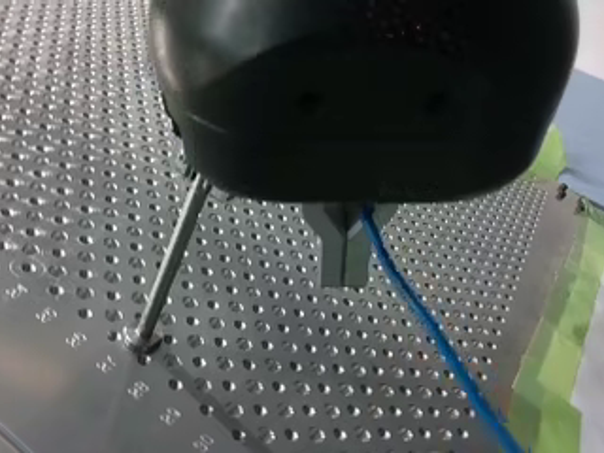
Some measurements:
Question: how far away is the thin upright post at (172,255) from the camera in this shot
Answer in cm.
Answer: 26.1

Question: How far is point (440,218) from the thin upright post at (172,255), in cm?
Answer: 35.1

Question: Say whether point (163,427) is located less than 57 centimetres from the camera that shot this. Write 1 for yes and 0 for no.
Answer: 1

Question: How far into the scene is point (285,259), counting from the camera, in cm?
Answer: 39.8

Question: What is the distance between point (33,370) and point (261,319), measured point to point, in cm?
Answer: 12.9

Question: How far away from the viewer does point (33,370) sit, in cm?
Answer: 25.7

